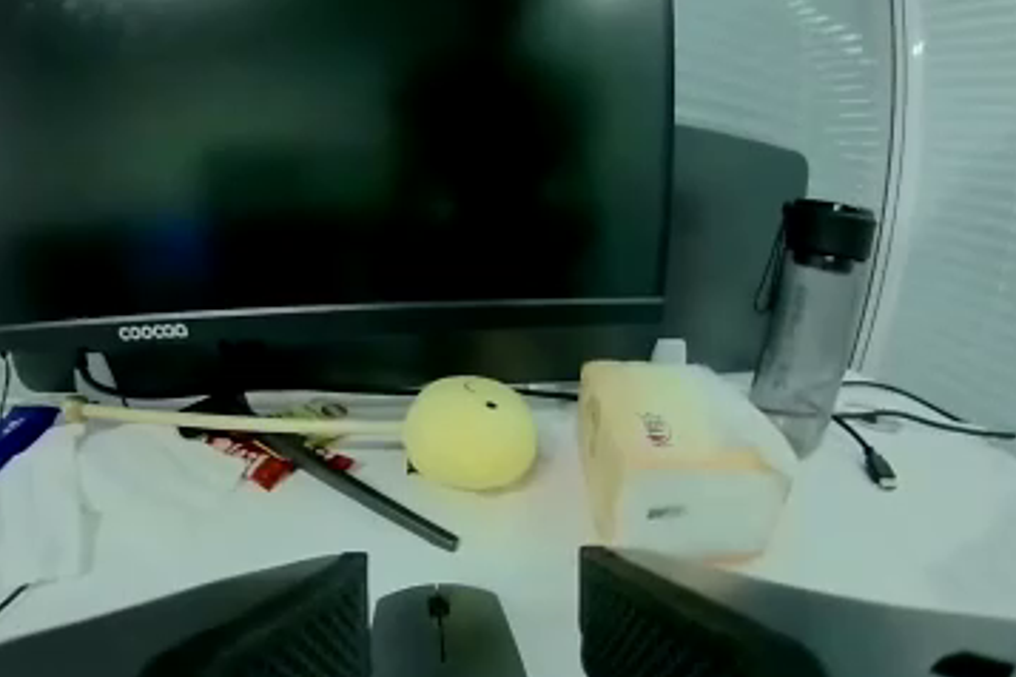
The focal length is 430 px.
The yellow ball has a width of 8 cm.
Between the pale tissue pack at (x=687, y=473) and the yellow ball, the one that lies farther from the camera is the yellow ball.
